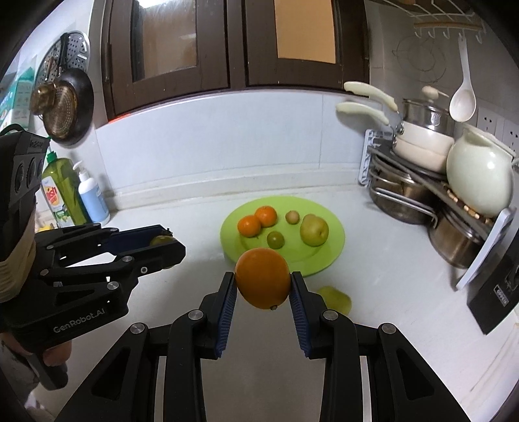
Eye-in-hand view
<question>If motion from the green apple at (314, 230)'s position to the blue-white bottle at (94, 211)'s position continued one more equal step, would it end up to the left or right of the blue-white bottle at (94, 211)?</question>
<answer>left</answer>
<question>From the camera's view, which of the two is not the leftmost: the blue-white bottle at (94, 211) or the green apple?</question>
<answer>the green apple</answer>
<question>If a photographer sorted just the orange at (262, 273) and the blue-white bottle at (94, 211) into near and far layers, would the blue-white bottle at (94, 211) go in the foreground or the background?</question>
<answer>the background</answer>
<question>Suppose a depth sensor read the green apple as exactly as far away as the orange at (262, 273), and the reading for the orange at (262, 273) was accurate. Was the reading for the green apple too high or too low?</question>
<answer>too low</answer>
